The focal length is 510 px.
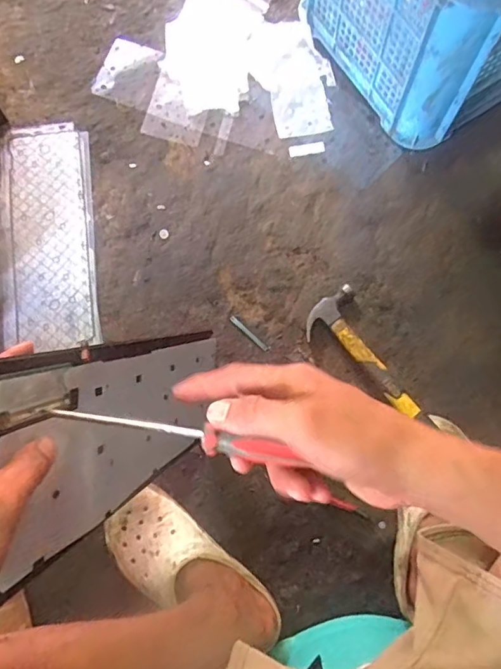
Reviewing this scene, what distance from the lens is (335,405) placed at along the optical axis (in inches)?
10.70

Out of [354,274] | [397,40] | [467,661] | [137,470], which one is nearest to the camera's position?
[467,661]

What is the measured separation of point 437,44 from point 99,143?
19.76 inches

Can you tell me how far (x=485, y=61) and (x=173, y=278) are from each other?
500 mm

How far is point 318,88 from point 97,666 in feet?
2.66

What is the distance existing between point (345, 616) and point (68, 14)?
39.26 inches

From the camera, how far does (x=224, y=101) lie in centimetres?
81.6

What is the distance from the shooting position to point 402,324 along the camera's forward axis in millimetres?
752

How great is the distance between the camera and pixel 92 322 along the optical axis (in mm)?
751

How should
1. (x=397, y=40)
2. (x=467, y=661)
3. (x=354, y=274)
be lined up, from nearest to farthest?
(x=467, y=661)
(x=397, y=40)
(x=354, y=274)

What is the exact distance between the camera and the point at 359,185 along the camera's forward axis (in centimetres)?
78.4

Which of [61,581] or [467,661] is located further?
[61,581]

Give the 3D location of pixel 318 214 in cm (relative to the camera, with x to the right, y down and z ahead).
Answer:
(10.4, -18.6, 78.7)

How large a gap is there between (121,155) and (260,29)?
1.017 feet

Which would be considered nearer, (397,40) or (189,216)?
(397,40)

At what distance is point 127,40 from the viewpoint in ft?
2.70

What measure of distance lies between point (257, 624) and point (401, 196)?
2.048 ft

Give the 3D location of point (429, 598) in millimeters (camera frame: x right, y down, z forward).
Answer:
(156, 230, 443)

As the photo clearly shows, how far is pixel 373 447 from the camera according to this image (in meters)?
0.26

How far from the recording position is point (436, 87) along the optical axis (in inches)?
25.95

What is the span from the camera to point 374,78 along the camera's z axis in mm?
756

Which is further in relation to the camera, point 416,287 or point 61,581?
point 416,287

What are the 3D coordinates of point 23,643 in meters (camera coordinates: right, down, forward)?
(-0.175, 0.238, 0.391)
